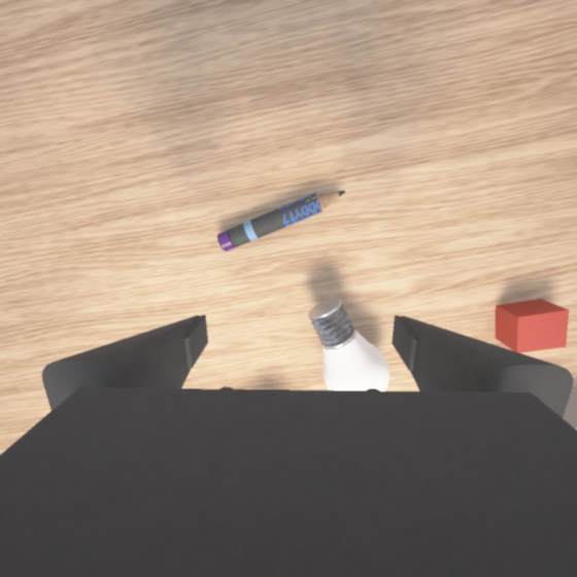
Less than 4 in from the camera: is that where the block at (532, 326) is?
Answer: No
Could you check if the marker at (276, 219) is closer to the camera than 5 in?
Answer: No
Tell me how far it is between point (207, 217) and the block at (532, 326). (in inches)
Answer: 9.2 in
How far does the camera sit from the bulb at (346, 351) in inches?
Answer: 7.7 in
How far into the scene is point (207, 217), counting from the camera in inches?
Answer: 8.3 in
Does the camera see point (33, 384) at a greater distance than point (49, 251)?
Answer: Yes
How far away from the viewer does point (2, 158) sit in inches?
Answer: 8.1 in
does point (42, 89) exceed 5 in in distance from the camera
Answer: Yes
